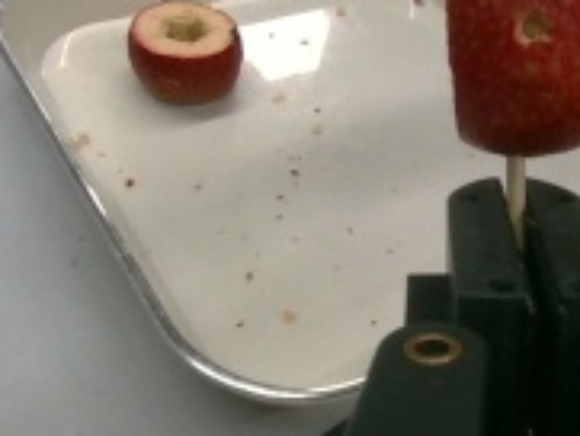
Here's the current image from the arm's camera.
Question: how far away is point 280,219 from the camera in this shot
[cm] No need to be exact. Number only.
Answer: 18

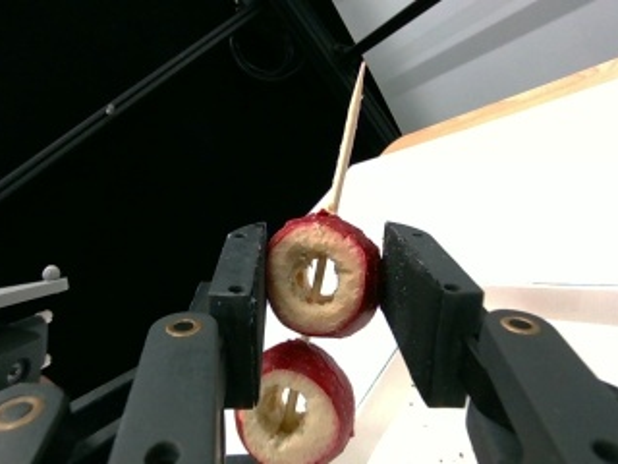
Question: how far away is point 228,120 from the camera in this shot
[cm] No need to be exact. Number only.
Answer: 135

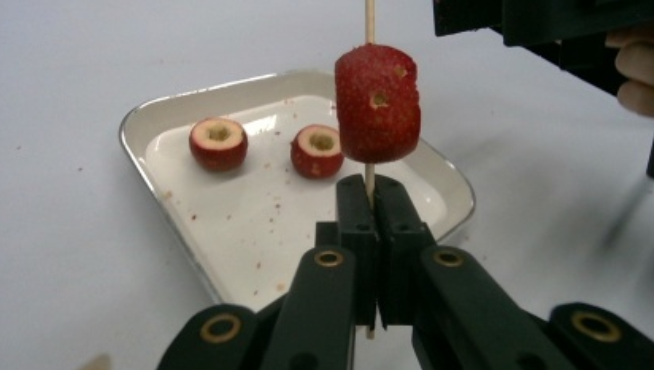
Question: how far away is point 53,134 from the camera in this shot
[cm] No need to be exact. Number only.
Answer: 18

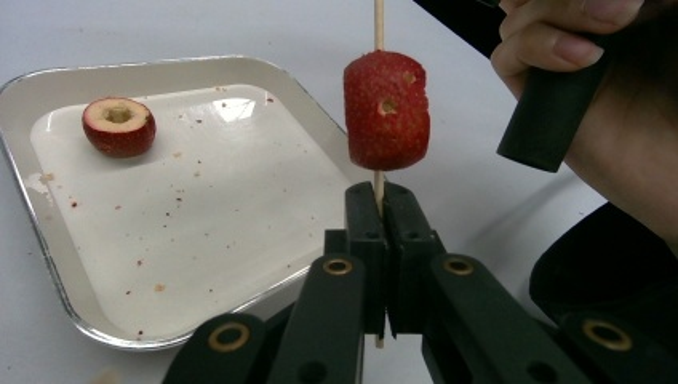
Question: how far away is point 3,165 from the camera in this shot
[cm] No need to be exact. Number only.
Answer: 15

